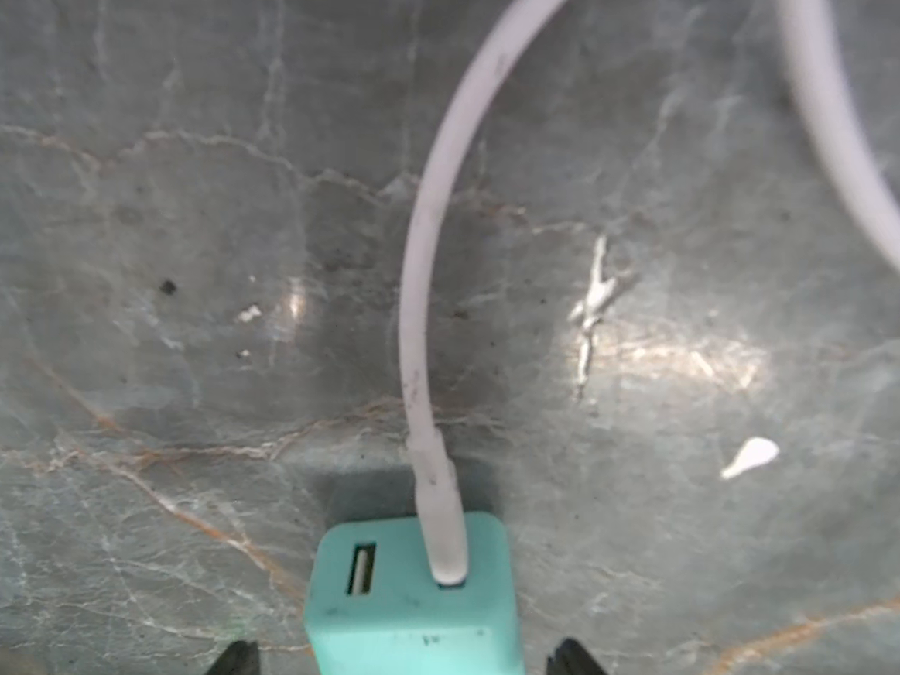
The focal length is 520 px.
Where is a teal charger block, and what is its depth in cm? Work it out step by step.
Position in the image: (418, 652)
Opposite edges: (314, 651), (518, 632)
Size in the image = √((518 - 314)² + (651 - 632)²) = 205 px
True size ≈ 3.8 cm
Distance from the camera = focal length × true size / size in the image = 520 × 3.8 / 205 = 9.6 cm
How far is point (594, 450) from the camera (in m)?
0.10
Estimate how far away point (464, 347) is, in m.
0.09
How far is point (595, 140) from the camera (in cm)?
7.4
